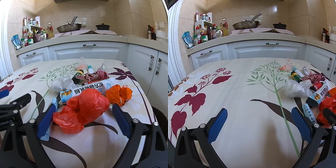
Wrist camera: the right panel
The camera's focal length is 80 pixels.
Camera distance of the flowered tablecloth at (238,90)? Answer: About 21.2 cm.
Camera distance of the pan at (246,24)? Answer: About 66.0 cm.
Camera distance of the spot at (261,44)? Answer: About 62.7 cm.
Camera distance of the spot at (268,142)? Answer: About 9.5 cm.
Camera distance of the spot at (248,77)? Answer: About 26.9 cm.
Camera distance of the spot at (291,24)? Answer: About 89.0 cm.
